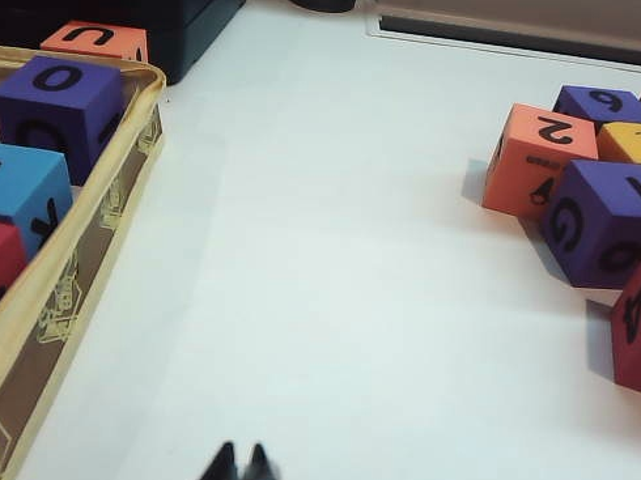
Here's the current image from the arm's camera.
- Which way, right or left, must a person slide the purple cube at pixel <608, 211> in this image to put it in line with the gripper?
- left
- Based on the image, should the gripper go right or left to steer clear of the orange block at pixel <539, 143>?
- left
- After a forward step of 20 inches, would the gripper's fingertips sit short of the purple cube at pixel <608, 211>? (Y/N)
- N
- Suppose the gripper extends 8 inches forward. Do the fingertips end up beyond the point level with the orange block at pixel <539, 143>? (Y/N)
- N
